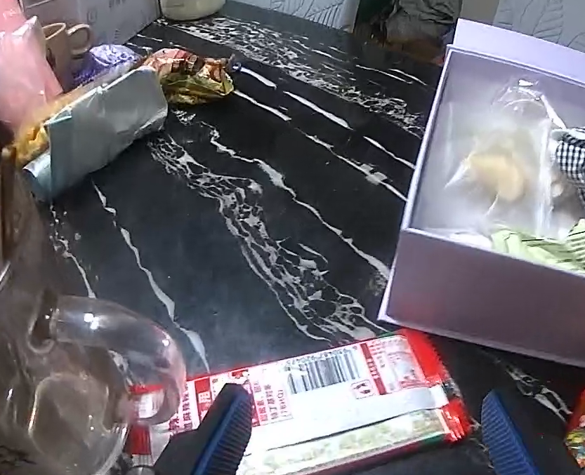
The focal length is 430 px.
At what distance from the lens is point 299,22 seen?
522 mm

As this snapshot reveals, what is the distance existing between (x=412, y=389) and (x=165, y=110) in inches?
10.56

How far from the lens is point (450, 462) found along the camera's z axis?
0.147 metres

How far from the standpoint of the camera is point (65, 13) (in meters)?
0.397

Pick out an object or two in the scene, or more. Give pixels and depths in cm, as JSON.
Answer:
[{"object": "lilac box", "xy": [576, 317], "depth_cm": 14.9}, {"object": "long red wrapper", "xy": [321, 400], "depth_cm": 16.3}, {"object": "black bench", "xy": [238, 197], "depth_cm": 26.8}]

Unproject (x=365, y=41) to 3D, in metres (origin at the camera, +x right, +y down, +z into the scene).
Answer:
(0.077, -0.230, 0.463)

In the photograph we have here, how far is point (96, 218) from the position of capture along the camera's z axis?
0.264m

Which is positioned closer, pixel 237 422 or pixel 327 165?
pixel 237 422

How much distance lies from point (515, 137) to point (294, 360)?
17.9cm

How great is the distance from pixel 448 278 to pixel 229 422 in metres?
0.105

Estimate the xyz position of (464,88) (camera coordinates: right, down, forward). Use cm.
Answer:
(13.3, -12.3, 31.2)

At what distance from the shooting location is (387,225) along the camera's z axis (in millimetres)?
245

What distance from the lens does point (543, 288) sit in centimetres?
14.7

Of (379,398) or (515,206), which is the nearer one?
(379,398)

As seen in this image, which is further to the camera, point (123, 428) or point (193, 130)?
point (193, 130)

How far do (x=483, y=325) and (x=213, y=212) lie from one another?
0.165 m

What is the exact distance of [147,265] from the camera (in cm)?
23.3

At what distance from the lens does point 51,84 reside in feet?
1.057
